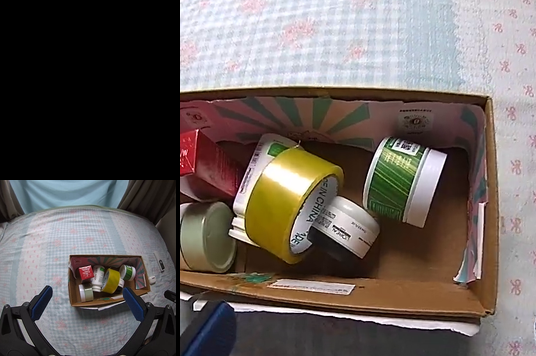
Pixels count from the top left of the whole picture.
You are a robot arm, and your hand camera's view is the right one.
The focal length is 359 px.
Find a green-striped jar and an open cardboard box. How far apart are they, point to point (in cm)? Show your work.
Green-striped jar: at (403, 180), depth ≈ 28.4 cm
Open cardboard box: at (418, 299), depth ≈ 25.6 cm
Offset in the image plane ≈ 9.0 cm
Depth offset = 28.4 − 25.6 = 2.8 cm
Total distance = √(offset in the image plane² + depth offset²) = √(9.0² + 2.8²) = 9.4 cm
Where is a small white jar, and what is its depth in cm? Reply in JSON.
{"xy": [351, 226], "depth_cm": 29.8}
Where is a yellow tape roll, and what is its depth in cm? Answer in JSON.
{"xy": [290, 206], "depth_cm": 26.5}
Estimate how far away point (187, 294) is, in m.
0.253
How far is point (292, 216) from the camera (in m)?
0.265
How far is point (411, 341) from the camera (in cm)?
31.6
